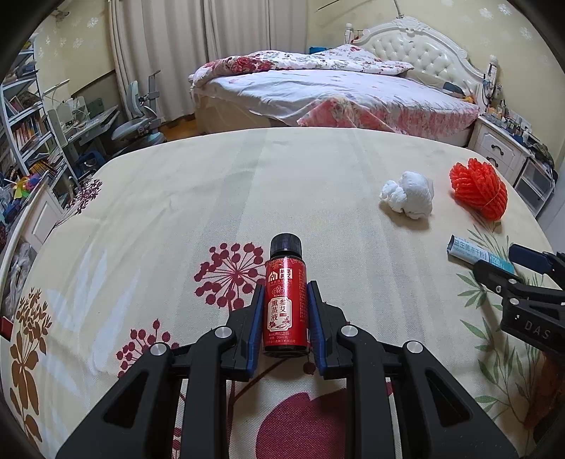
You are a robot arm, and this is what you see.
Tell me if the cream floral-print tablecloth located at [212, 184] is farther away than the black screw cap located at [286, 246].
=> yes
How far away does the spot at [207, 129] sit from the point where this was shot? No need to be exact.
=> I'd estimate 172 cm.
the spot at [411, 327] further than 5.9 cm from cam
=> yes
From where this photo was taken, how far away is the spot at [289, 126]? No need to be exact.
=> Somewhere near 53 cm.
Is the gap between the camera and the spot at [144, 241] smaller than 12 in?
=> yes
